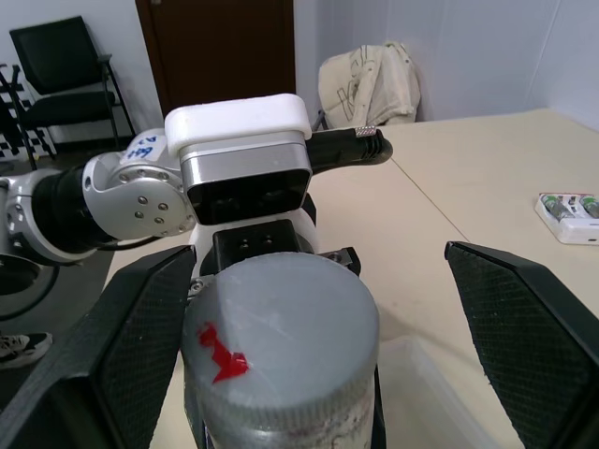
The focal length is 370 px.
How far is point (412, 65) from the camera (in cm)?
111.7
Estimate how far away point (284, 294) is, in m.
0.087
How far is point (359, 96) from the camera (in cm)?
121.5
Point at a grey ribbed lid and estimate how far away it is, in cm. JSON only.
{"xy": [300, 315], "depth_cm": 8.1}
